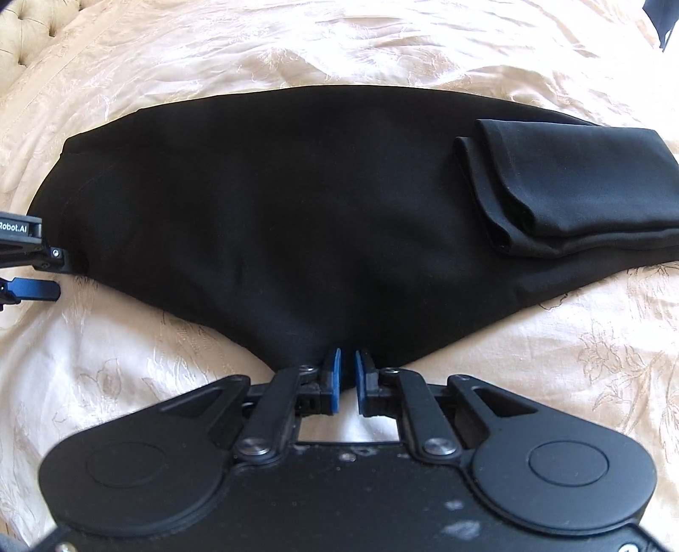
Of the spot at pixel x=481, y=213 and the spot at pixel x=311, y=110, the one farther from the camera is the spot at pixel x=311, y=110.
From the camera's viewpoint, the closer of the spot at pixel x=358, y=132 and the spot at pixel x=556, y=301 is the spot at pixel x=556, y=301.
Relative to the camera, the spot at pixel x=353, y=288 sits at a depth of 0.151 metres.
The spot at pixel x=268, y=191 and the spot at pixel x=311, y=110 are 0.067 metres apart.
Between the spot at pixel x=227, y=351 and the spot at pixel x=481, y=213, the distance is 0.149 metres.
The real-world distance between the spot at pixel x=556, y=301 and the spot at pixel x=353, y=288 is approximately 0.109 metres.
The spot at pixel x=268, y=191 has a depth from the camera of 0.170 metres.
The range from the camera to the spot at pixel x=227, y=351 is 0.144 metres.
